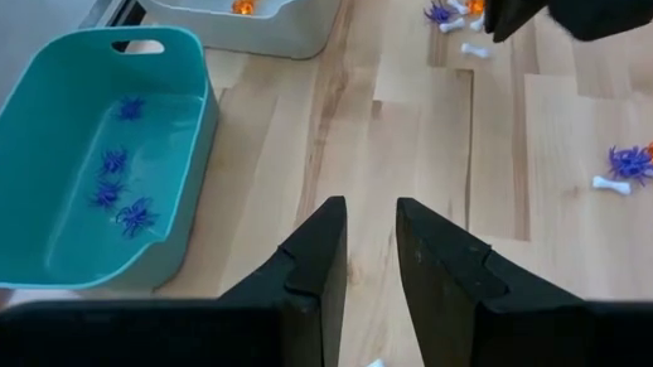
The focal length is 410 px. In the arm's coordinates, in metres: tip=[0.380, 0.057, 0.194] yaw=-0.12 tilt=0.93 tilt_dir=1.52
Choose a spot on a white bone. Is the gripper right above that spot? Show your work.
White bone: pixel (601, 183)
Where the gripper would land: (382, 330)
Gap right in the image ≈ 0.172 m
Gap up in the image ≈ 0.096 m
Image right, in the arm's axes = (cos(yaw), sin(yaw)) = (cos(-0.12), sin(-0.12)) = (0.993, -0.120)
Image up, in the arm's axes = (-sin(yaw), cos(yaw)) = (0.120, 0.993)
Move = gap right × image right + gap up × image up = 0.172 × (0.993, -0.120) + 0.096 × (0.120, 0.993) = (0.182, 0.075) m
Target = tip + move = (0.380, 0.057) + (0.182, 0.075) = (0.562, 0.132) m
Length of the move = √(0.182² + 0.075²) = 0.197 m
Lined up (within 0.02 m)? 0.197 ≥ 0.02, so no
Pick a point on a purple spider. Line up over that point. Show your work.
Purple spider: pixel (629, 160)
Where the gripper would land: (382, 330)
Gap right in the image ≈ 0.197 m
Gap up in the image ≈ 0.113 m
Image right, in the arm's axes = (cos(yaw), sin(yaw)) = (cos(-0.12), sin(-0.12)) = (0.993, -0.120)
Image up, in the arm's axes = (-sin(yaw), cos(yaw)) = (0.120, 0.993)
Move = gap right × image right + gap up × image up = 0.197 × (0.993, -0.120) + 0.113 × (0.120, 0.993) = (0.209, 0.089) m
Target = tip + move = (0.380, 0.057) + (0.209, 0.089) = (0.589, 0.146) m
Length of the move = √(0.209² + 0.089²) = 0.227 m
Lined up before the move (within 0.02 m)? 0.227 ≥ 0.02, so no
